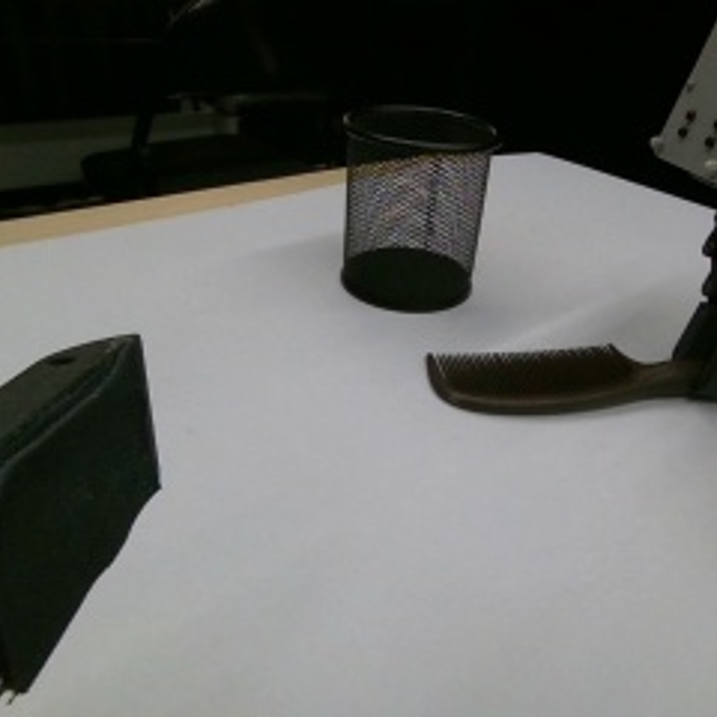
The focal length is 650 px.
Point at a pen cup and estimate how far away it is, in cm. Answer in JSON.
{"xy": [419, 147], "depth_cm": 32.8}
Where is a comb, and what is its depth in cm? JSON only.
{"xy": [560, 380], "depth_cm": 32.4}
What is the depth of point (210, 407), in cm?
28.8
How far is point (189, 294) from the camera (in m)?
0.374
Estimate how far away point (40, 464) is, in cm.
6.6
